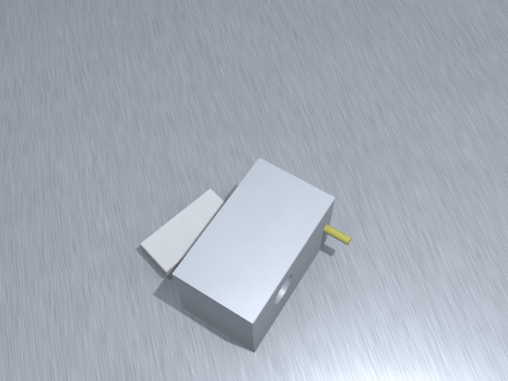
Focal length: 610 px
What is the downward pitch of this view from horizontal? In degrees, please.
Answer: about 60°
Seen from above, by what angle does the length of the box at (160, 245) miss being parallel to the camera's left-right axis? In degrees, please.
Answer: about 43°
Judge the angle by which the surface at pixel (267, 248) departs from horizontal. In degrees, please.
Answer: about 0°
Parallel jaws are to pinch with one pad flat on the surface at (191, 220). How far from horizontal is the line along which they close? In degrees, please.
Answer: about 90°
